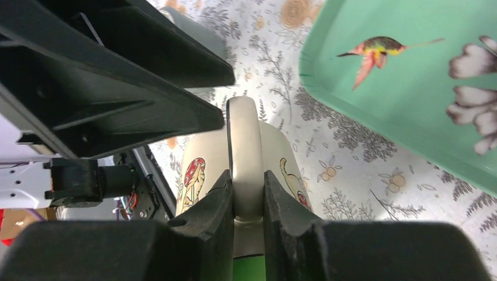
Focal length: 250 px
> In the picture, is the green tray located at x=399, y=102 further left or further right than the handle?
right
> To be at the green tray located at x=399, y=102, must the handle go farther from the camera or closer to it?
farther
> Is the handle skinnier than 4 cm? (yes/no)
yes
